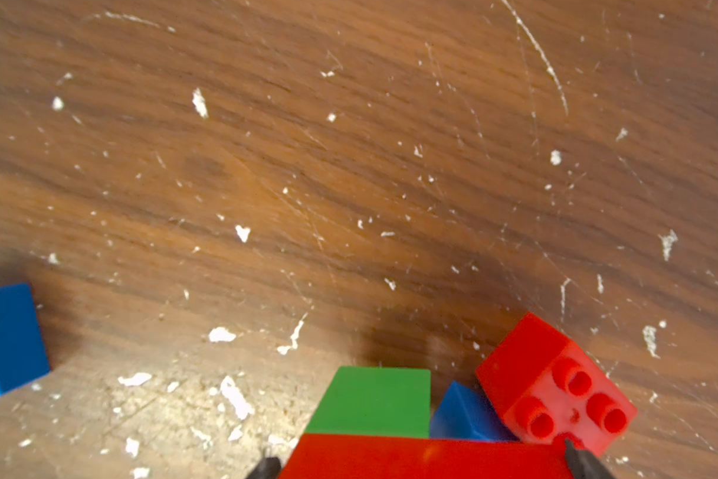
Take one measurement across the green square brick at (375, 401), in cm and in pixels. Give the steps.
Actual size ~ 3.1 cm
Endpoints: (322, 399), (429, 404)
Apparent size = sqrt((429 - 322)**2 + (404 - 399)**2) = 107 px
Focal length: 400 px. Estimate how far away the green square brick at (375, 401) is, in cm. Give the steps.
Depth = focal length * actual size / apparent size = 400 * 3.1 / 107 = 11.6 cm
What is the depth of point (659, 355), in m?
0.163
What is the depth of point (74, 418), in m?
0.144
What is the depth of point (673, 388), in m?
0.164
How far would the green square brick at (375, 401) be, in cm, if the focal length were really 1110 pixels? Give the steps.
Depth = focal length * actual size / apparent size = 1110 * 3.1 / 107 = 32.2 cm
